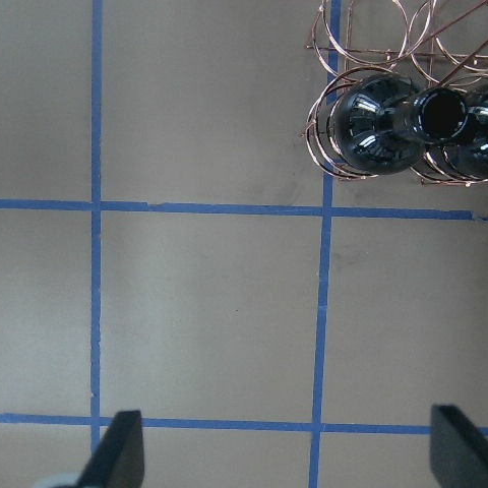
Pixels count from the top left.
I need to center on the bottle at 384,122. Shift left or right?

right

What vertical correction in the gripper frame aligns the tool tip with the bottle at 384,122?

12.3 cm up

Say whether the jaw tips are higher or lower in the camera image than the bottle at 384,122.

lower

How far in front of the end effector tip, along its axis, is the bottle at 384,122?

15.3 cm

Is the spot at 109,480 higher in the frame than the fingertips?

no

